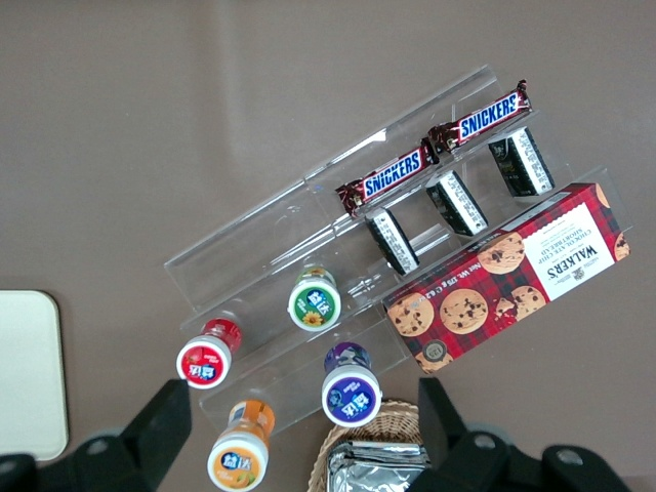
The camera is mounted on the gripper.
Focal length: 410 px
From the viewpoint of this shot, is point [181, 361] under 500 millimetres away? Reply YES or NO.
YES
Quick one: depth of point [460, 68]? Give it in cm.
about 55.0 centimetres
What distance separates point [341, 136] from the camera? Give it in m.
about 0.561 metres
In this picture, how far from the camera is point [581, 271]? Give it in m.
about 0.411 metres
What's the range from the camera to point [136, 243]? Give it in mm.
about 573 millimetres
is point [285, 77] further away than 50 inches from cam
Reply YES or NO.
NO
